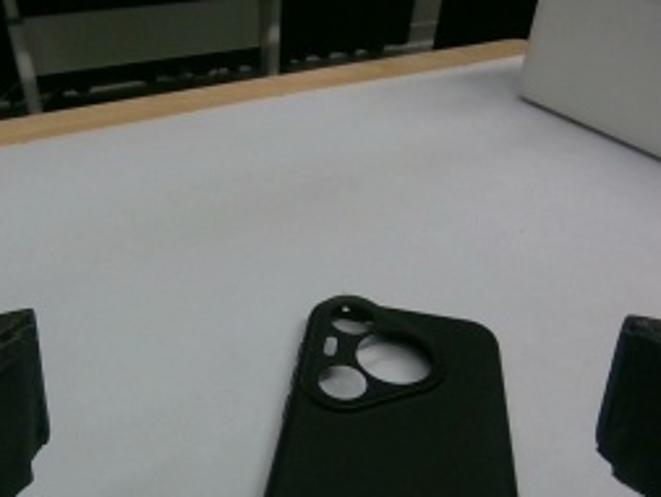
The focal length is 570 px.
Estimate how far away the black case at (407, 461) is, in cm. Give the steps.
Physical size: about 7.8 cm
Endpoints: (273, 461), (513, 461)
Apparent size = 513 - 273 = 240 px
Depth = focal length * physical size / apparent size = 570 * 7.8 / 240 = 18.5 cm
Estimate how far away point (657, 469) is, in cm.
8.3
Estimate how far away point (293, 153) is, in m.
0.377
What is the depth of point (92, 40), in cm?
157.3
